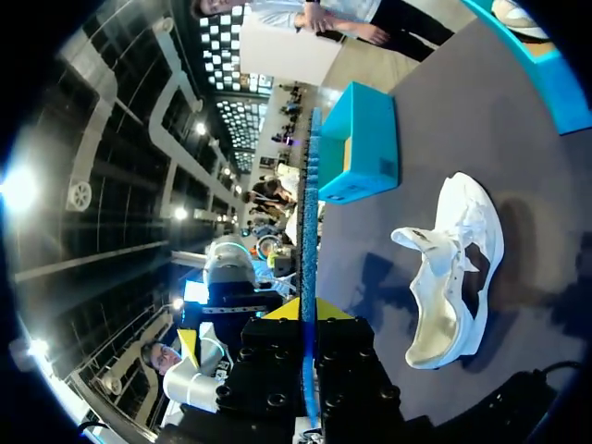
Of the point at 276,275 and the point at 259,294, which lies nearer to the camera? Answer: point at 259,294
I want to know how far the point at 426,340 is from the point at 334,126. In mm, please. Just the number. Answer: 746
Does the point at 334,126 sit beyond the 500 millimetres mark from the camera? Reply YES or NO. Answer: YES
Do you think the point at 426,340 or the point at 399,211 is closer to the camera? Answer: point at 426,340
